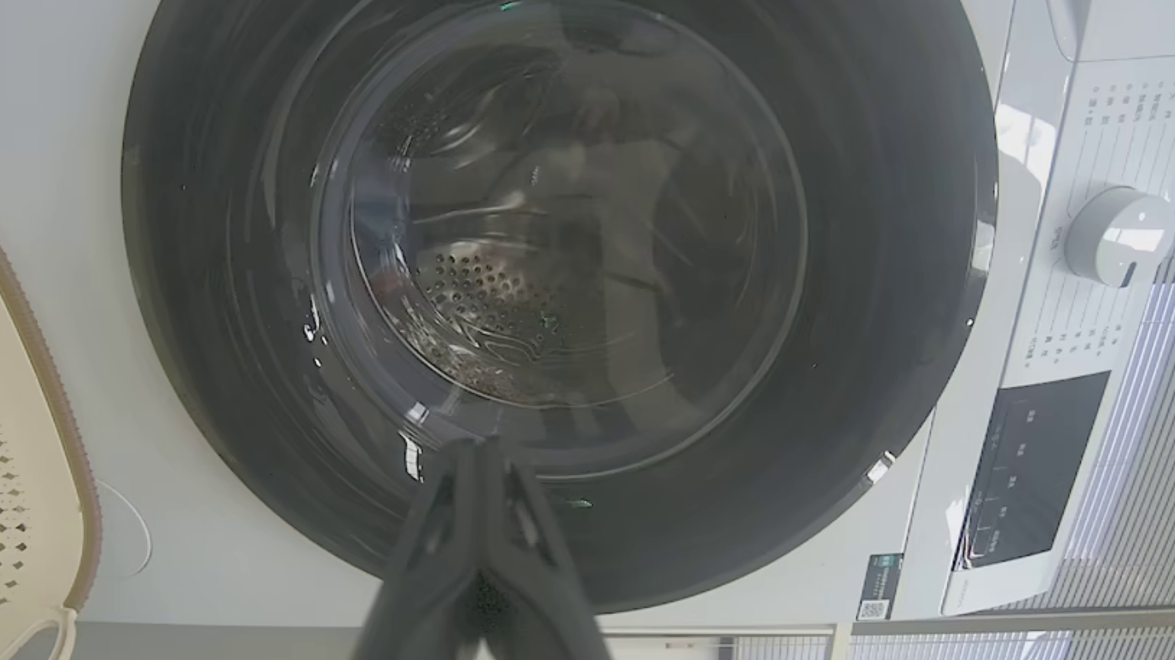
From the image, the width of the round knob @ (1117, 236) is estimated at 5.1 centimetres.
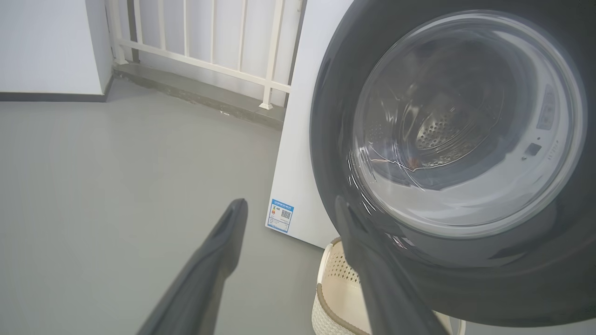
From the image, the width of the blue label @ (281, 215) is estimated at 6.6 centimetres.
